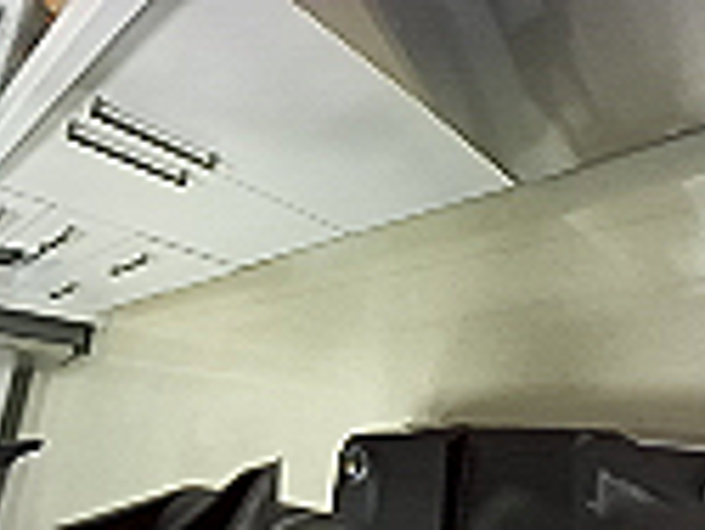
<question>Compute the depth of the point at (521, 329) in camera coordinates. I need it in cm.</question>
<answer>104.6</answer>
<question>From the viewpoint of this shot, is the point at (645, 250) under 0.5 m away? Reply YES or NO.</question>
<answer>NO</answer>
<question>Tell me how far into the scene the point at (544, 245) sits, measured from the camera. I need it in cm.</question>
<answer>106.5</answer>
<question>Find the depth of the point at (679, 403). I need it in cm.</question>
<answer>82.3</answer>
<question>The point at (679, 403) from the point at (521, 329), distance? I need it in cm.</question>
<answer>30.8</answer>
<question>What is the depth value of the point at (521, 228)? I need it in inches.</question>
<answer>43.9</answer>
